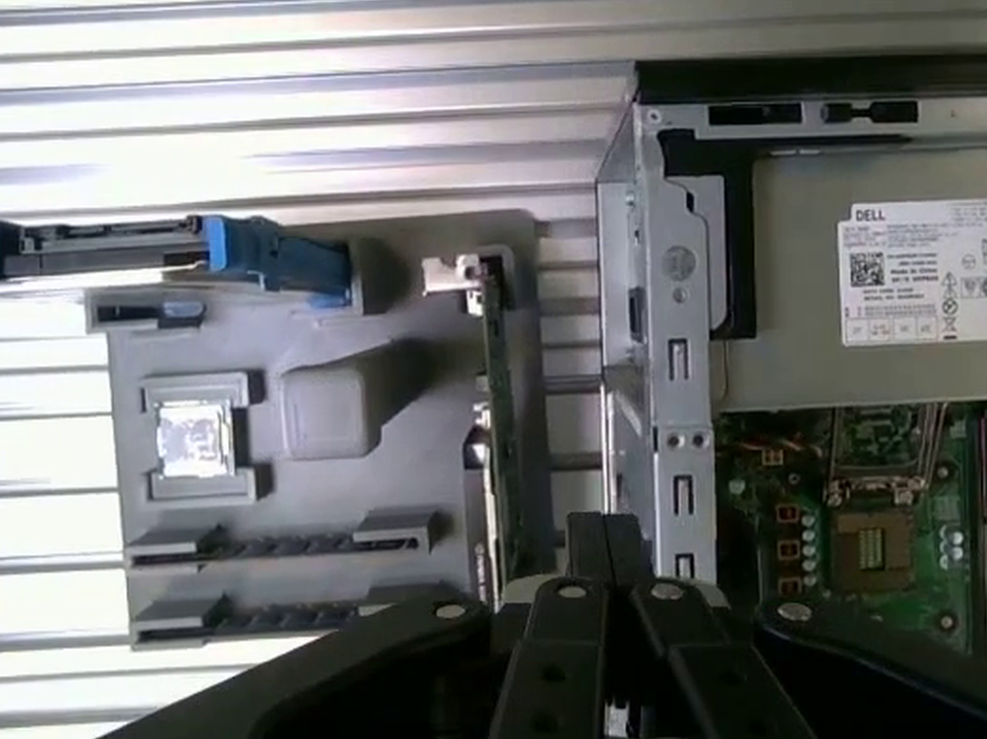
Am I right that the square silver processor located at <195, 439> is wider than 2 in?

Nope.

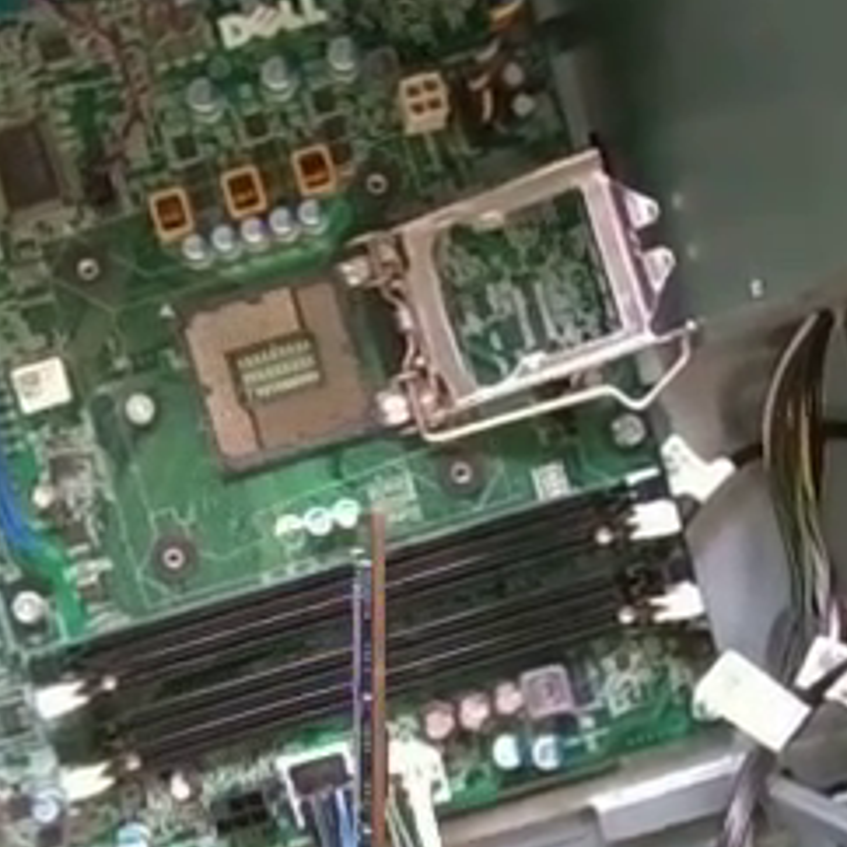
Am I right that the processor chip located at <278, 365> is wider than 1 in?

Yep.

